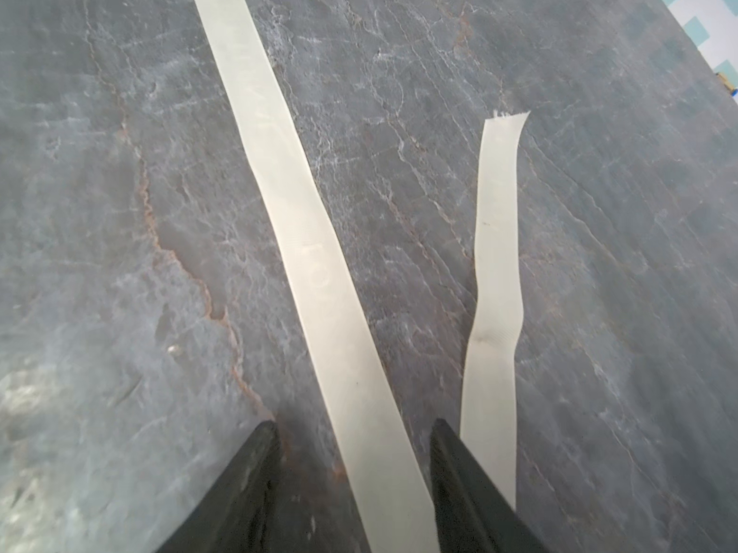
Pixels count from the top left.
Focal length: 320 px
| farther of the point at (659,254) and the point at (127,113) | The point at (659,254) |
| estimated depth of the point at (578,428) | 14.4cm |
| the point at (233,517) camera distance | 6.4cm |
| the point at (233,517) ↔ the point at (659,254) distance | 25.2cm |
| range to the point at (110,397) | 9.2cm |
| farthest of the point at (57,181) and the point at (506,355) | The point at (506,355) |
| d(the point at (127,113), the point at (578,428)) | 22.2cm |
